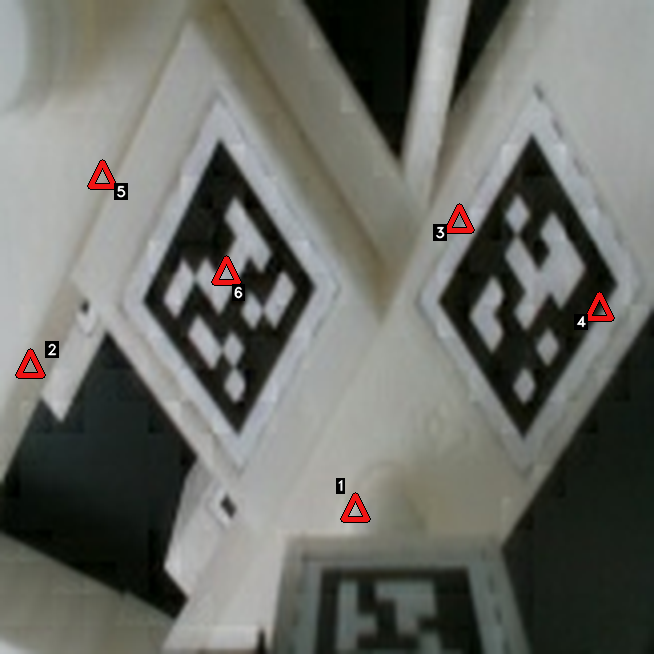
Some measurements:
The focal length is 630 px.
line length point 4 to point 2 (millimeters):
96
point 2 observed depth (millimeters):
111
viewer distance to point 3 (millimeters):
102
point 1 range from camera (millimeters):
109
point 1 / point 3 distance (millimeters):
33
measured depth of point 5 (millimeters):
102
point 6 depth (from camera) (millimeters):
105
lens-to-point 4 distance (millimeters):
102
